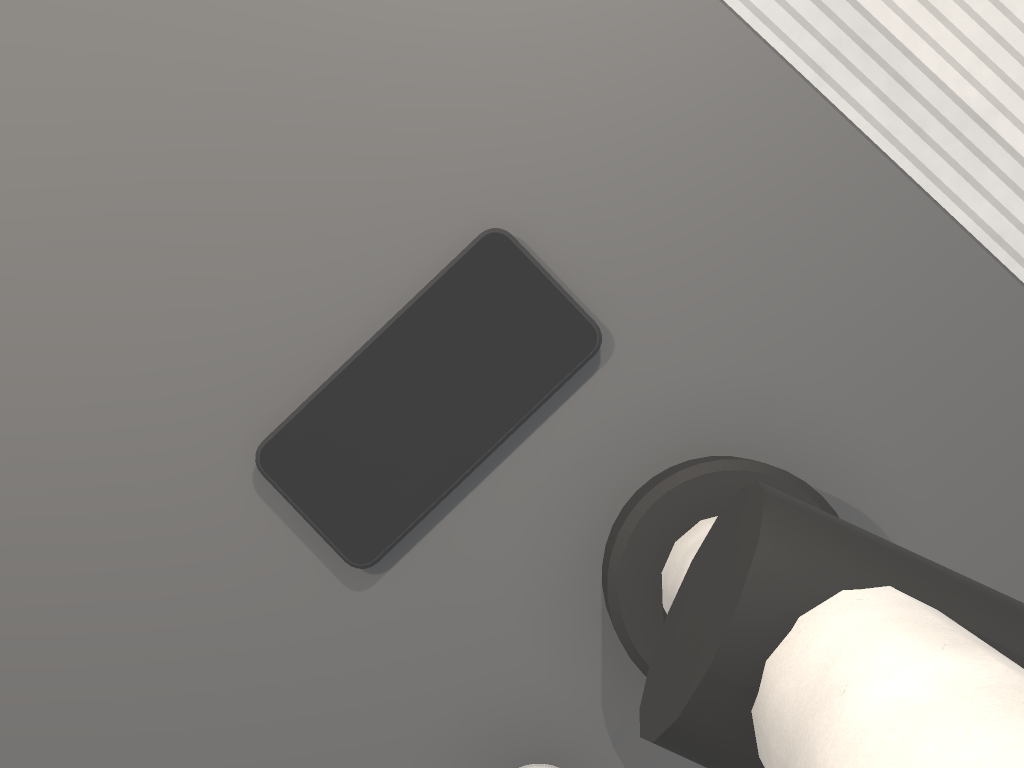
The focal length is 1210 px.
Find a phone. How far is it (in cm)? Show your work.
Location: (428, 398)
Endpoints: (303, 518), (553, 279)
Apparent size = √((553 - 303)² + (518 - 279)²) = 346 px
Physical size ≈ 14.2 cm
Distance from the camera = focal length · physical size / apparent size = 1210 · 14.2 / 346 = 49.7 cm
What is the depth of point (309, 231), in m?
0.506
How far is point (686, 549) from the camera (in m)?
0.444
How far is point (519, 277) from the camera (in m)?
0.498
